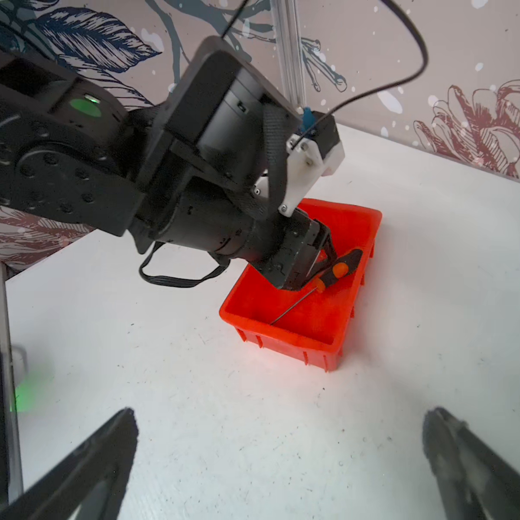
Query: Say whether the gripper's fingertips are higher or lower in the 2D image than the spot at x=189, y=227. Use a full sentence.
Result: The gripper's fingertips are lower in the 2D image.
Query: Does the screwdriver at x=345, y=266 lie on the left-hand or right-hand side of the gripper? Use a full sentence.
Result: Horizontally, the screwdriver at x=345, y=266 is offset from the gripper to the right.
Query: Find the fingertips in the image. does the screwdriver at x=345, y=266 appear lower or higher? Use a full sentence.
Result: In the image, the screwdriver at x=345, y=266 appears higher than the fingertips.
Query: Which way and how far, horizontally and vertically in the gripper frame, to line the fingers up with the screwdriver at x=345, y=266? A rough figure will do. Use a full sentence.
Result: In the gripper's own frame, pointing the fingers straight at the screwdriver at x=345, y=266 calls for a shift of 8 cm to the right and 9 cm down.
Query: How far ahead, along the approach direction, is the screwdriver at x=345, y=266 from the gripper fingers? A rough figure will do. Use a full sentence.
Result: Along the tool axis, the screwdriver at x=345, y=266 sits beyond the tool tip by 26 cm.
